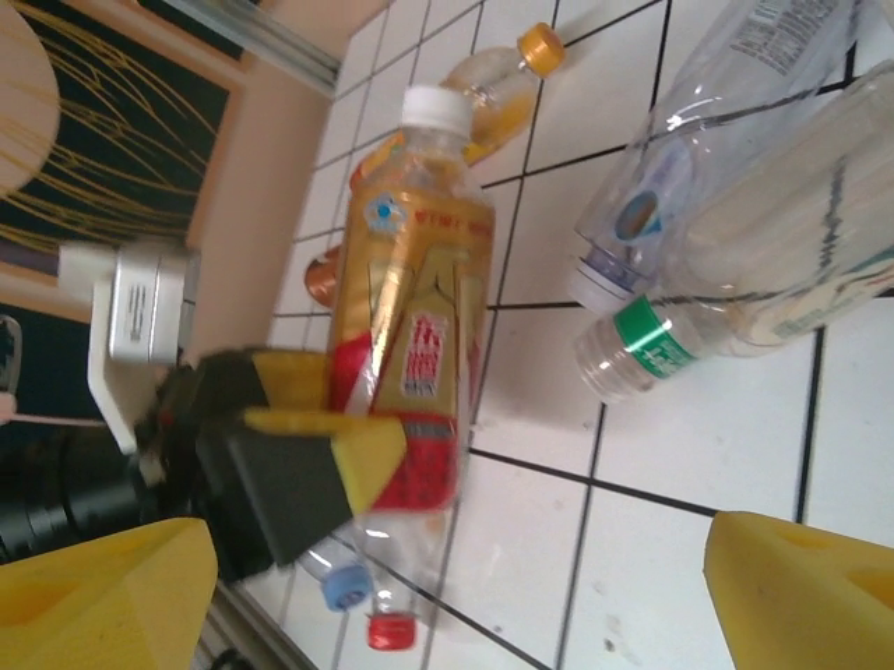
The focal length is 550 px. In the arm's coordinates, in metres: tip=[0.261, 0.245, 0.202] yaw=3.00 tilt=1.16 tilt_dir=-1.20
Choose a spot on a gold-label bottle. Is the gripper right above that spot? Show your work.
Gold-label bottle: at (412, 309)
Spot straight below the gripper: (842, 578)
Gap right in the picture: about -0.079 m
Gap up in the picture: about 0.100 m
Picture right, in the arm's axes = (cos(yaw), sin(yaw)) = (cos(3.00), sin(3.00)) = (-0.990, 0.141)
Picture up, in the arm's axes = (-sin(yaw), cos(yaw)) = (-0.141, -0.990)
Move = gap right * picture right + gap up * picture up = -0.079 * (-0.990, 0.141) + 0.100 * (-0.141, -0.990) = (0.064, -0.110) m
Target = tip + move = (0.261, 0.245) + (0.064, -0.110) = (0.325, 0.135) m
Length of the move = sqrt(0.064^2 + (-0.110)^2) = 0.127 m
Lined up (within 0.02 m)? 0.127 >= 0.02, so no
